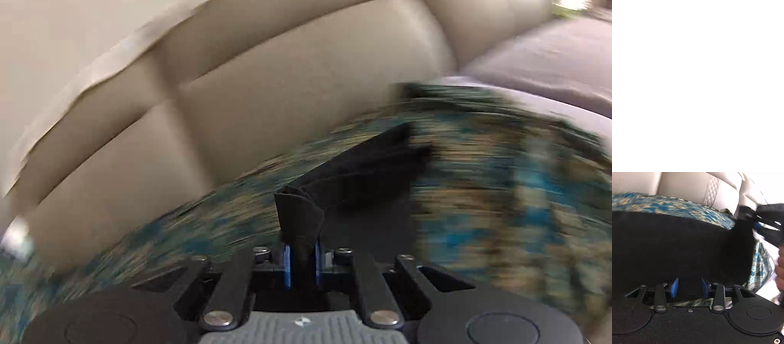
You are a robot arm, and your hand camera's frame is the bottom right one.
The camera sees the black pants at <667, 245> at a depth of 20.9 cm.
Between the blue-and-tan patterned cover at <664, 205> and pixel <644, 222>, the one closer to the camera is pixel <644, 222>.
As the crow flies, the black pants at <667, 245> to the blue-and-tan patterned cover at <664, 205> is 23.0 cm.
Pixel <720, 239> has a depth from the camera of 31.5 cm.
